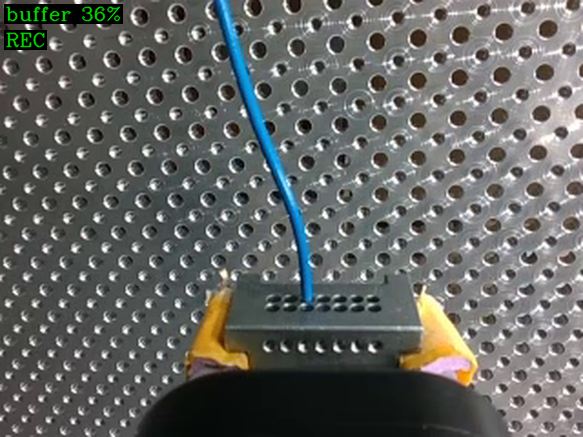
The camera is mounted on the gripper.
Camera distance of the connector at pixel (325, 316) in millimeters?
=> 116
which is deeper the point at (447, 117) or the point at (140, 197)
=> point at (140, 197)
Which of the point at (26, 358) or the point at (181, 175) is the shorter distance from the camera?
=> point at (181, 175)
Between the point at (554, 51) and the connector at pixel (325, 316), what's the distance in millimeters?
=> 212
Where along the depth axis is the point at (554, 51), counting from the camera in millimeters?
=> 260
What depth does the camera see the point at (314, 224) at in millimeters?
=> 322
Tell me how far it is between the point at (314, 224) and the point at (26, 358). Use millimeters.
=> 233
